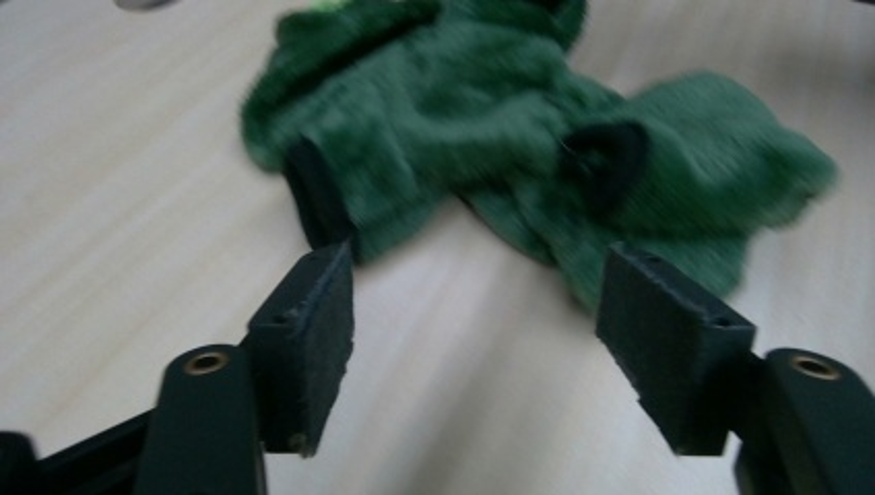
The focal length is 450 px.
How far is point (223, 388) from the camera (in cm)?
6.1
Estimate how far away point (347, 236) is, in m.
0.178
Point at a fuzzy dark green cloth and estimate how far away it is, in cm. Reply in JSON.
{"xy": [496, 114], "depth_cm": 18.7}
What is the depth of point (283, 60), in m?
0.218
